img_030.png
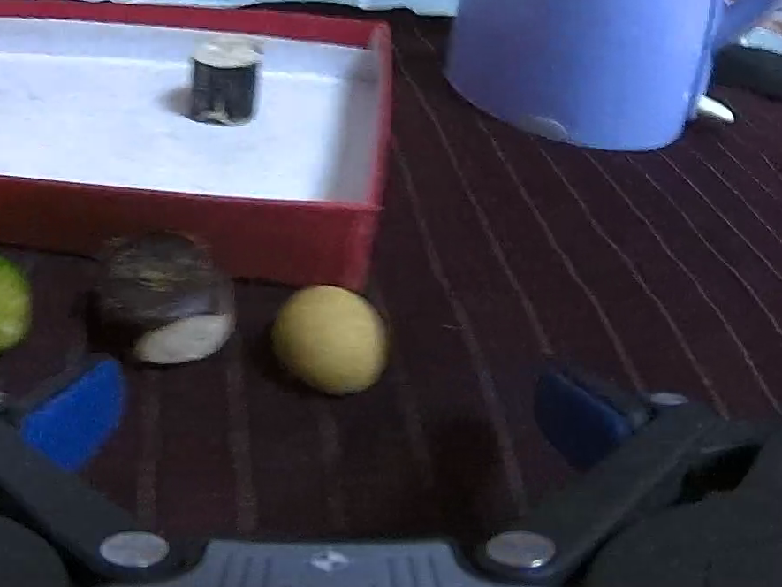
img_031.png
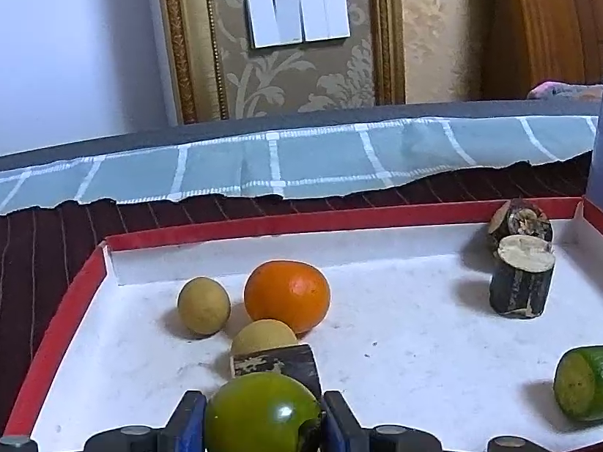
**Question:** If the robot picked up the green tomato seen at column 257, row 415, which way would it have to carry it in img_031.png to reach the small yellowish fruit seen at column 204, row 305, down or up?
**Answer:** Up

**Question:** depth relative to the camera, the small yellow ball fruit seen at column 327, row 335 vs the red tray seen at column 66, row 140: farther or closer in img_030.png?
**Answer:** Closer

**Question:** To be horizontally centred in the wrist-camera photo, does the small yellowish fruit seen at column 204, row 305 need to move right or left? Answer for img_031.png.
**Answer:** Right

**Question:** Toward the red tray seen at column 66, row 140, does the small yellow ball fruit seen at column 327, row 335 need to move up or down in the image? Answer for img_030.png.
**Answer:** Up

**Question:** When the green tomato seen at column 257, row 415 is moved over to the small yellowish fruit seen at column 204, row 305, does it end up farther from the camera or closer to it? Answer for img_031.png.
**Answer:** Farther

